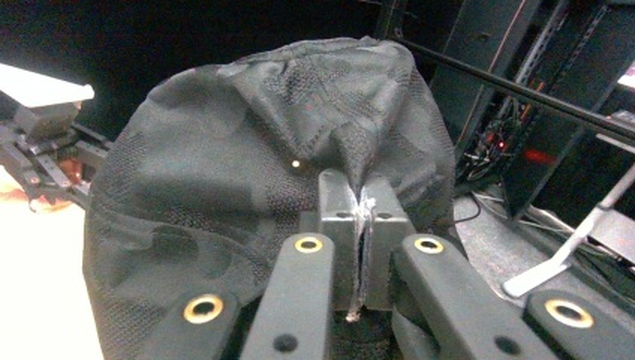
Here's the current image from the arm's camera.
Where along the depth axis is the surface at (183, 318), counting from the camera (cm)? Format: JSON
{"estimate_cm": 5.4}
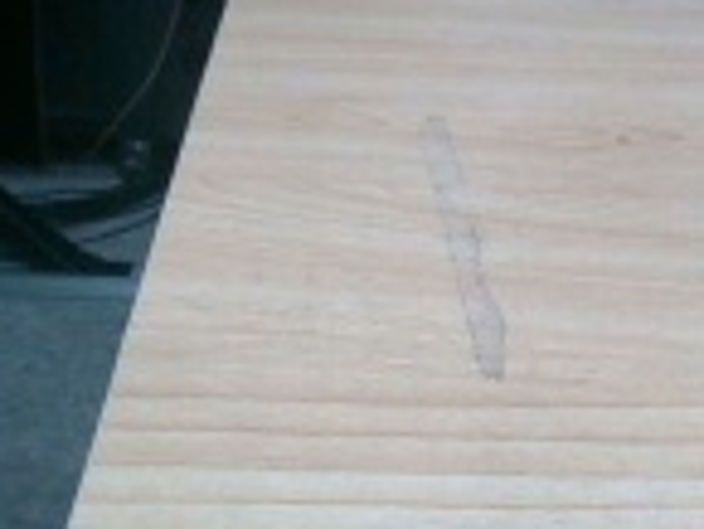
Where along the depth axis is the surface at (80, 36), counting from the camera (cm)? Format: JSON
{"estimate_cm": 147.8}
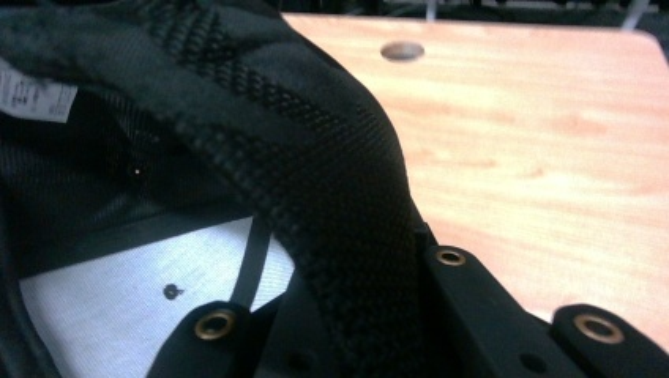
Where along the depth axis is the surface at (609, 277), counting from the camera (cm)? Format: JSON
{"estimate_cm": 19.1}
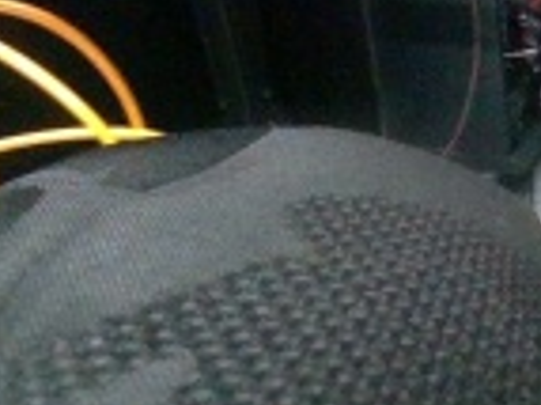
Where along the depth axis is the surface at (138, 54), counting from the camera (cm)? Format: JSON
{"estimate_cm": 160.0}
